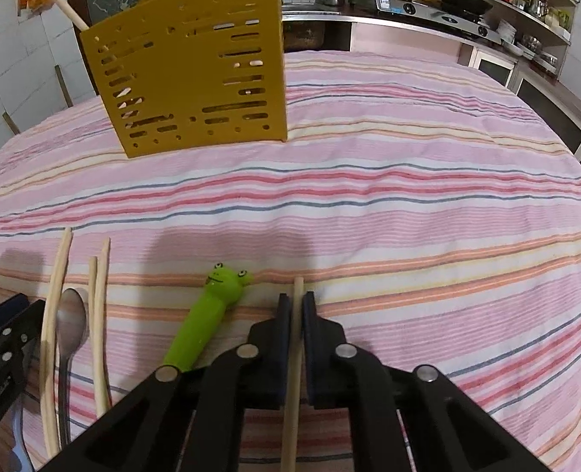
If I drew a straight line from the striped cloth at (422, 216) to the surface at (303, 25), how long would it be? ~963 mm
If I drew a straight line from the green frog-headed handle at (208, 319) to the yellow slotted holder at (191, 75), how long would it be? ~158 mm
If I drew a straight line from the surface at (158, 85) to the surface at (372, 198), how long would it be? ~171 mm
If I drew a straight line from the surface at (110, 214) to the surface at (378, 11), how long would it be? ~1091 mm
If I drew a straight line from the surface at (238, 324) to the surface at (340, 188), how long would it be? ~99 mm
